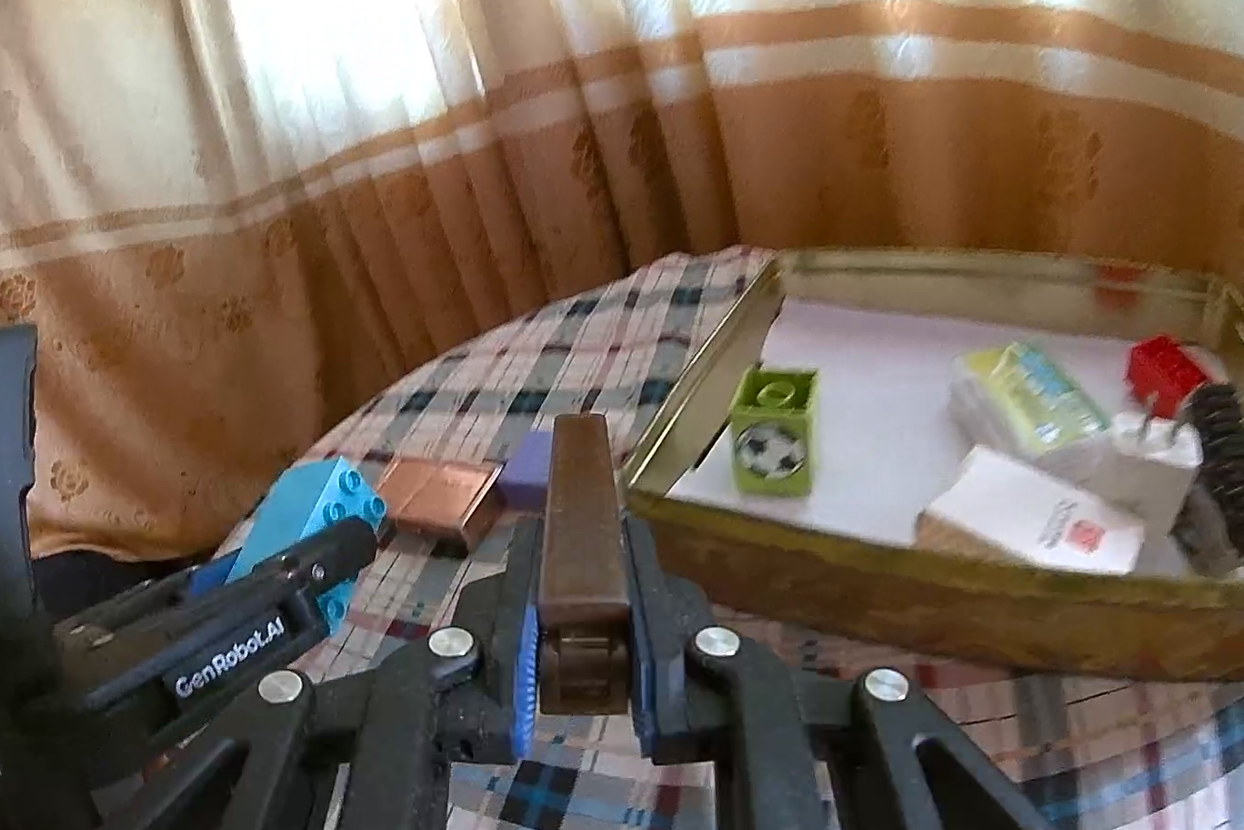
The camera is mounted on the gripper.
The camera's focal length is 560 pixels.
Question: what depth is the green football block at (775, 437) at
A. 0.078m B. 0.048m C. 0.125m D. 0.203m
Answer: D

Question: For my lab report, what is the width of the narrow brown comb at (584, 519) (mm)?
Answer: 16mm

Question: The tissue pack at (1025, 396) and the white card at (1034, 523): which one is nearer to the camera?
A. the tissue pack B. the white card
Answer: B

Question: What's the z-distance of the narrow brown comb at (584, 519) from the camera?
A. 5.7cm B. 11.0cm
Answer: B

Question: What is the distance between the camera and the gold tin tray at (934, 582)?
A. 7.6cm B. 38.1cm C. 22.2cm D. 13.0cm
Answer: D

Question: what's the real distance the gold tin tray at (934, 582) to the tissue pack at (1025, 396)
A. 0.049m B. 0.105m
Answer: B

